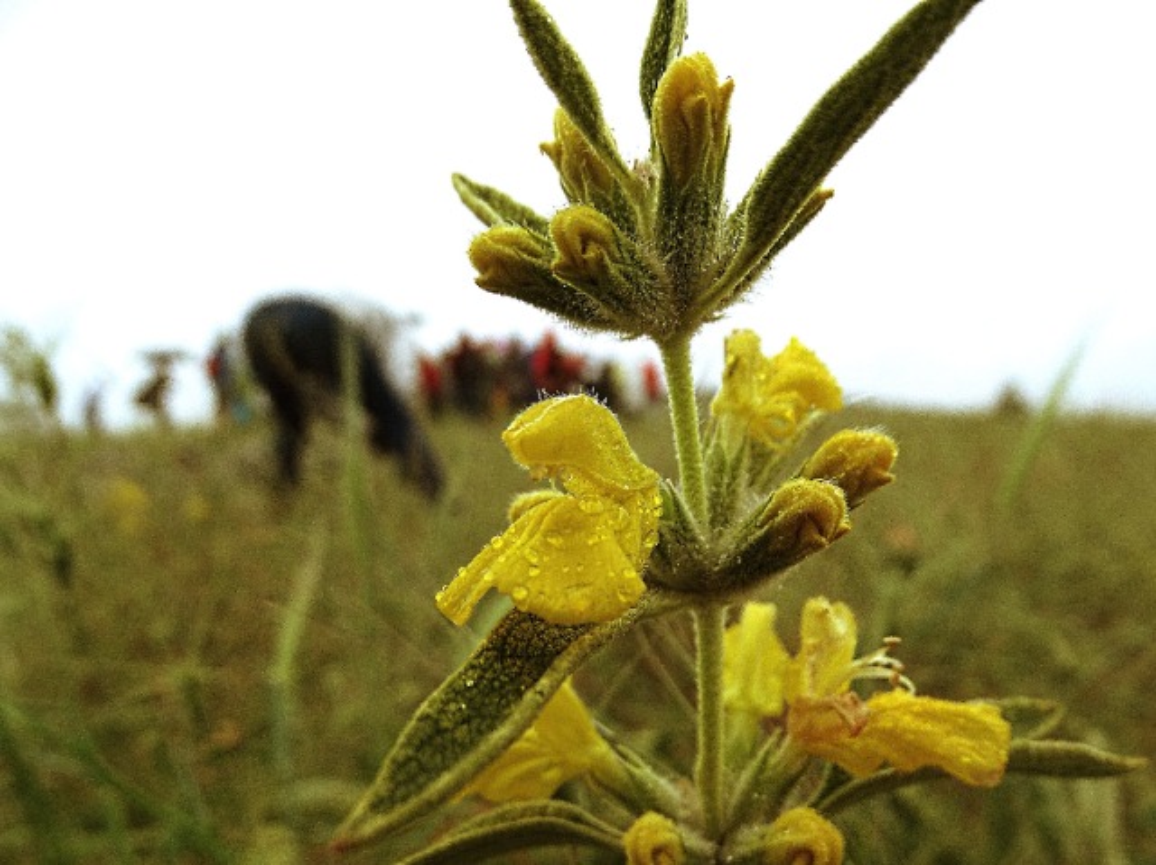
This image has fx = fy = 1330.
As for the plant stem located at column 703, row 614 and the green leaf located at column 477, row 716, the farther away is the plant stem.
